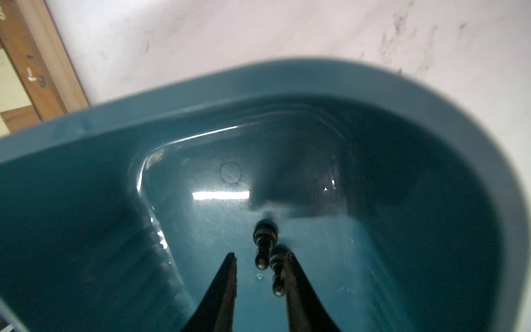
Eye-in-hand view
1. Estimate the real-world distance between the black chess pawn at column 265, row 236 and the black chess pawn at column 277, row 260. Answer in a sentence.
My estimate is 0.7 inches.
